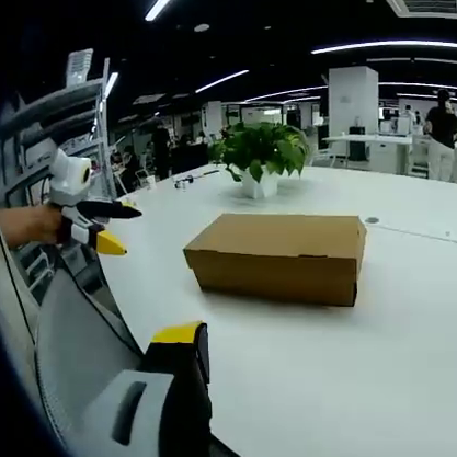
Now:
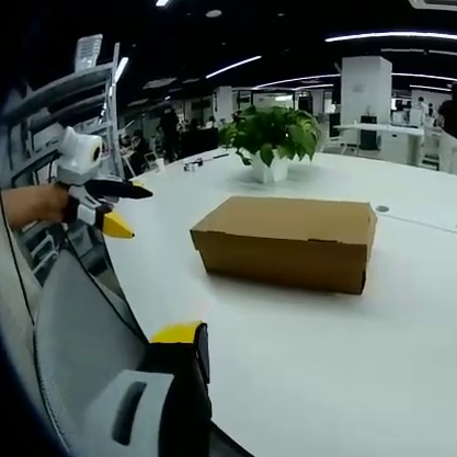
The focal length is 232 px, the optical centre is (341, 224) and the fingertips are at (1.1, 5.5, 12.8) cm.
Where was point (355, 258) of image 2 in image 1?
[346, 271]
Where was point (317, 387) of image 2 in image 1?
[313, 397]
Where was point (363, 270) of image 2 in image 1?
[354, 282]
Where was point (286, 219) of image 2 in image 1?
[277, 236]
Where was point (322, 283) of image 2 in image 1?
[314, 297]
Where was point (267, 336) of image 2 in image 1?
[263, 350]
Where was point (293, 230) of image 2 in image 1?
[283, 246]
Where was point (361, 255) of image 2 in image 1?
[351, 269]
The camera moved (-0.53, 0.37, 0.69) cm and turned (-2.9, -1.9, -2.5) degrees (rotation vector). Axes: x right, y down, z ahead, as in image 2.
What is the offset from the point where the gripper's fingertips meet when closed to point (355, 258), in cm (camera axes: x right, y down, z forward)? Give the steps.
Match in image 1: (346, 271)
Lens distortion: small
Corrected for the turn = (346, 271) rotated by (2.9, 1.9, 2.5) degrees = (352, 259)
Parallax in x = 352 − 355 = -3 px, too small to triangulate
Depth by eye ≈ 31.5 cm
Right of the camera = (x − centre x) × depth ÷ focal length = (355 − 341) × 31.5 ÷ 232 = 1.9 cm
Down from the camera = (y − centre y) × depth ÷ focal length = (258 − 224) × 31.5 ÷ 232 = 4.6 cm
From the fingertips = (right, down, depth) − fingertips = (1.9, 4.6, 31.5) − (1.1, 5.5, 12.8) = (0.8, -0.9, 18.7) cm
Between the fingers? no
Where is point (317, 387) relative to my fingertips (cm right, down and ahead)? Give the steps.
Match in image 1: (313, 397)
Lens distortion: too large to triangulate
Depth by eye ≈ 21.2 cm
Right of the camera ≈ -2.7 cm
Down from the camera ≈ 18.4 cm
From the fingertips = (right, down, depth) − fingertips = (-2.7, 18.4, 21.2) − (1.1, 5.5, 12.8) = (-3.8, 12.9, 8.4) cm
Between the fingers? no
